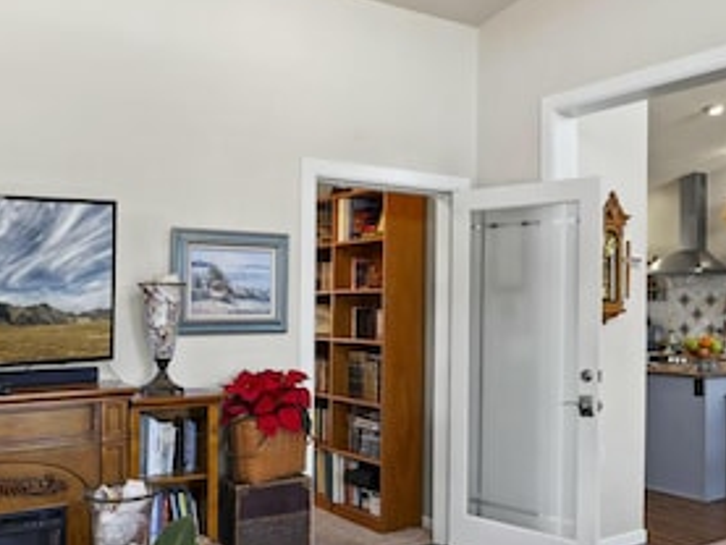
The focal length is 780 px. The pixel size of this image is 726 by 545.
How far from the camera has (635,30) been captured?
149 inches

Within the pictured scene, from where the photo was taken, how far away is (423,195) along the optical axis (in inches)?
187

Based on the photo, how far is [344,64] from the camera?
424 centimetres

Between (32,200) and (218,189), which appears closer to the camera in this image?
(32,200)

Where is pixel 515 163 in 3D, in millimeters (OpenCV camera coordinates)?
(867, -608, 4445)

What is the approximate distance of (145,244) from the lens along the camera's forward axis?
361 cm

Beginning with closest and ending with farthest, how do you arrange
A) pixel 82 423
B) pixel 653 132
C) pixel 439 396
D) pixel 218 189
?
pixel 82 423, pixel 218 189, pixel 439 396, pixel 653 132

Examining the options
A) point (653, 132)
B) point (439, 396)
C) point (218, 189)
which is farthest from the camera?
point (653, 132)

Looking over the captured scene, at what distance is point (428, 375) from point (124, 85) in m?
2.44

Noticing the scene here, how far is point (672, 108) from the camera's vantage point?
603 cm

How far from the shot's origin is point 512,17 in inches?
177

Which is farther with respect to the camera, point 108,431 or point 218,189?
point 218,189

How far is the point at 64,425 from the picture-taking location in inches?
119

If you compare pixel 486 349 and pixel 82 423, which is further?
pixel 486 349

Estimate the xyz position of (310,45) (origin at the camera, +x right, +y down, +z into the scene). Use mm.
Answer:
(-263, -1160, 4132)

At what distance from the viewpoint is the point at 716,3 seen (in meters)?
3.42

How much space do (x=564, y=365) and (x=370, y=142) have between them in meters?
1.59

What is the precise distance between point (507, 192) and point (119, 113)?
6.53 ft

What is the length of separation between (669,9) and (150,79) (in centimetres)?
240

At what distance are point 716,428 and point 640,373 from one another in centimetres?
132

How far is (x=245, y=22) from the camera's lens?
3.94 m

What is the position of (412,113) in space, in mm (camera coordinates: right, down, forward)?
(289, -886, 4475)

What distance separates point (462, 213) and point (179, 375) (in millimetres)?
1831
